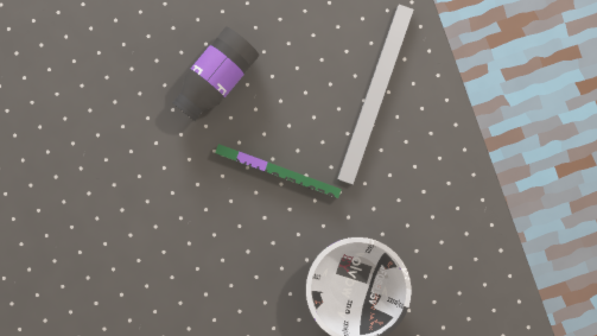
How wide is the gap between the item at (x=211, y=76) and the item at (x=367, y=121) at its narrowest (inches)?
4.7
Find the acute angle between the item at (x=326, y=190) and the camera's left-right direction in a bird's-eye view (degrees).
20
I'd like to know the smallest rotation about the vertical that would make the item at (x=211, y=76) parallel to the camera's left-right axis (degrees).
51
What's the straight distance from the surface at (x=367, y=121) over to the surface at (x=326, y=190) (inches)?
3.3
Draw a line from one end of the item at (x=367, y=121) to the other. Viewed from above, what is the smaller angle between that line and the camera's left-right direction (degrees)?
71
